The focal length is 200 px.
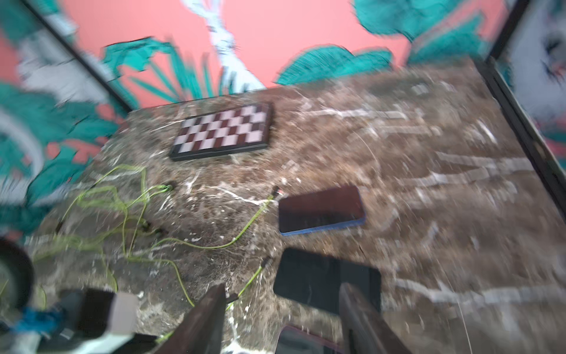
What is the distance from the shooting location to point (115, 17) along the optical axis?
57.6cm

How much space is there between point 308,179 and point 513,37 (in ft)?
1.767

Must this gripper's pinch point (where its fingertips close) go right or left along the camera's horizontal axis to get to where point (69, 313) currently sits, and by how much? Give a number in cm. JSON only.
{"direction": "left", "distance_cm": 15.6}

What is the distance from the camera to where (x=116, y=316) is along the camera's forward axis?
0.151 metres

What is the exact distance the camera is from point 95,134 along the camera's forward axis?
0.731m

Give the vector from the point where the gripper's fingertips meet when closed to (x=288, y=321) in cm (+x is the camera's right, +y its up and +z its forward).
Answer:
(1.1, -13.2, 18.4)

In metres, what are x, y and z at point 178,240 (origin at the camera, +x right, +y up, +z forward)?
(-0.205, -0.111, 0.399)

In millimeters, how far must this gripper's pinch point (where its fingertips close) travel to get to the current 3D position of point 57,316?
182

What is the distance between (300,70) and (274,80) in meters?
0.090

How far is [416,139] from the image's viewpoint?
1.246ft

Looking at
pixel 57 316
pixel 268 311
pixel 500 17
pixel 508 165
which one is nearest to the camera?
pixel 57 316

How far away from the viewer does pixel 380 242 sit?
11.84 inches

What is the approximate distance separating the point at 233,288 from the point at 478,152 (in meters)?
0.462

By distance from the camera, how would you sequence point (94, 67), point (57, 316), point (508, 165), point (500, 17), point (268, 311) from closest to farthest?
point (57, 316) < point (268, 311) < point (508, 165) < point (500, 17) < point (94, 67)

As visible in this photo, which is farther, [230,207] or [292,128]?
[292,128]

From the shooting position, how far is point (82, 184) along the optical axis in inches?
23.72

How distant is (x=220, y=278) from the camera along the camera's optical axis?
33.7cm

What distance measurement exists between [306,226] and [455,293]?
20.5cm

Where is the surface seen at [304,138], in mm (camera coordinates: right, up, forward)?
(57, 95, 461)

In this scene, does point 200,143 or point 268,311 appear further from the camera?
point 200,143

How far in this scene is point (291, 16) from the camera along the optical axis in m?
0.502

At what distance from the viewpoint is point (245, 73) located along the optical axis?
2.102ft

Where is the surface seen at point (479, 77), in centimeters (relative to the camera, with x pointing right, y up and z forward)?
(42.5, 20.9, 42.1)

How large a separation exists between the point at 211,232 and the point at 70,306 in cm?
24.5

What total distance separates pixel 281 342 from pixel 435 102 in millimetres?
506

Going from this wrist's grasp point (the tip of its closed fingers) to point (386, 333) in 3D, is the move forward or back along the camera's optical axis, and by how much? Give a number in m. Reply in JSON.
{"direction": "back", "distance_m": 0.031}

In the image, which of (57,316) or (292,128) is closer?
(57,316)
